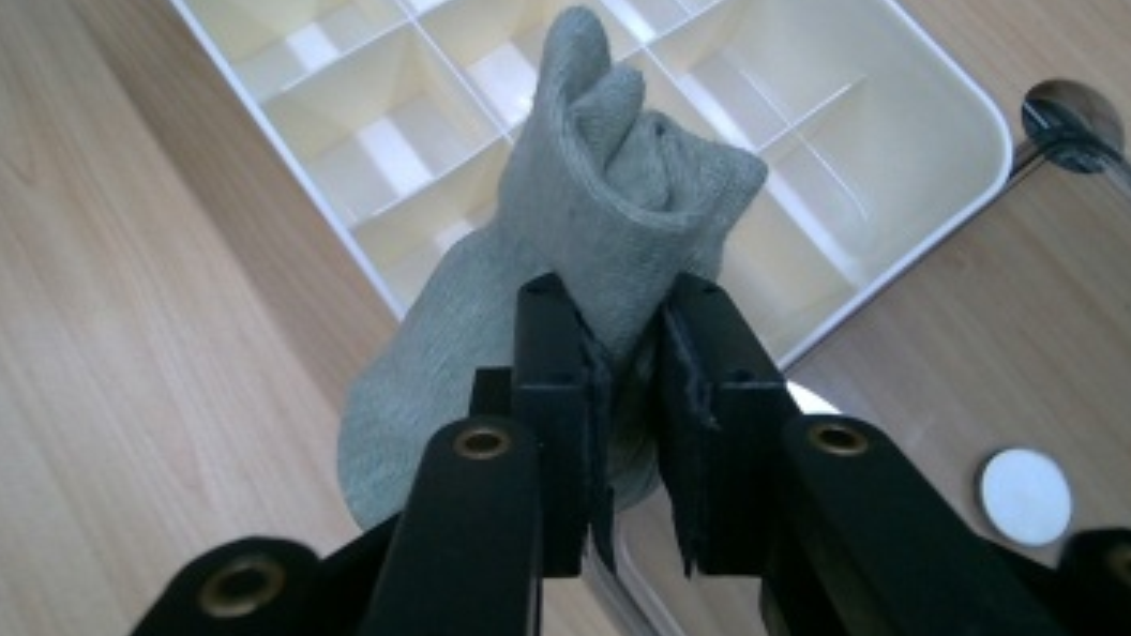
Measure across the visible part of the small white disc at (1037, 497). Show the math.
Actual size ~ 3.6 cm
Endpoints: (981, 497), (1071, 497)
Apparent size = 1071 - 981 = 90 px
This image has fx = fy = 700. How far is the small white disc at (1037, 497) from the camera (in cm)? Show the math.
Distance = focal length * actual size / apparent size = 700 * 3.6 / 90 = 28.0 cm
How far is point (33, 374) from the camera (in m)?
0.26
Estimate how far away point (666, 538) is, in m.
0.25
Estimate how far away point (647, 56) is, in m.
0.26
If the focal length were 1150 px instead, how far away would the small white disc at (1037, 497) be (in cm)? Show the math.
Distance = focal length * actual size / apparent size = 1150 * 3.6 / 90 = 46.0 cm
